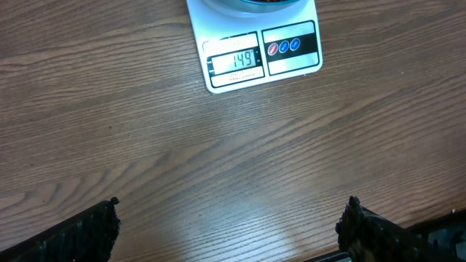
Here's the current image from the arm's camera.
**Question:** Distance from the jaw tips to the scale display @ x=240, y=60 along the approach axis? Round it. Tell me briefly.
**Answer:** The scale display @ x=240, y=60: 0.23 m.

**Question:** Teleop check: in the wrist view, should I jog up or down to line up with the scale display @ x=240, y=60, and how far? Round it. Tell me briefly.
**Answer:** Target offset 0.02 m up.

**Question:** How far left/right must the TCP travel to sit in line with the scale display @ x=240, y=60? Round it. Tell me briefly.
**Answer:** I'd say 0.01 m to the right.

